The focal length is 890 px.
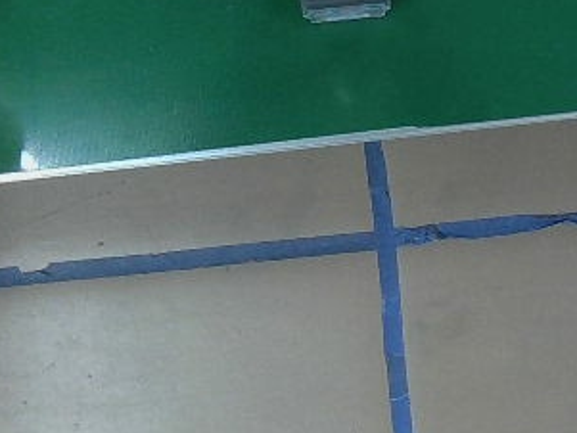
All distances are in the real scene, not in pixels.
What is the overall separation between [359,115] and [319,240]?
9.4 centimetres

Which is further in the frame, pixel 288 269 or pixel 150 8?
pixel 288 269

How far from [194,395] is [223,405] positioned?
0.016m

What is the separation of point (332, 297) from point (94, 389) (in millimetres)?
134

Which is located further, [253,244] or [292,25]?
[253,244]

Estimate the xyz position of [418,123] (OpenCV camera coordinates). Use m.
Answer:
(0.056, -0.040, 0.386)

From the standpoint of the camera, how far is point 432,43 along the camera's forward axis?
386 millimetres

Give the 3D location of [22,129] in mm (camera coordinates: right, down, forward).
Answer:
(-114, -37, 404)

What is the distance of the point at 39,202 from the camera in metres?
0.477

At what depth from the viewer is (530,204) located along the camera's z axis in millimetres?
452

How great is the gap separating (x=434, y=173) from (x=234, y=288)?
119 mm

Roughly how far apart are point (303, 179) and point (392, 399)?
124 mm

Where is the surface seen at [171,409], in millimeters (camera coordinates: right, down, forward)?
(-62, 102, 473)

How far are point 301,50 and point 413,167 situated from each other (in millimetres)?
99

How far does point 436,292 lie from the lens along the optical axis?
1.502 feet

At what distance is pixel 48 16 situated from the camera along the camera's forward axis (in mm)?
403

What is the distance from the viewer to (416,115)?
386mm

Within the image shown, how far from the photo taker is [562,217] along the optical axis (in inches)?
17.67

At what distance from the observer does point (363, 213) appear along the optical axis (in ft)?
1.511

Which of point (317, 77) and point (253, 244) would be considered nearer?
point (317, 77)

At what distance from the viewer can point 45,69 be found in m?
0.403
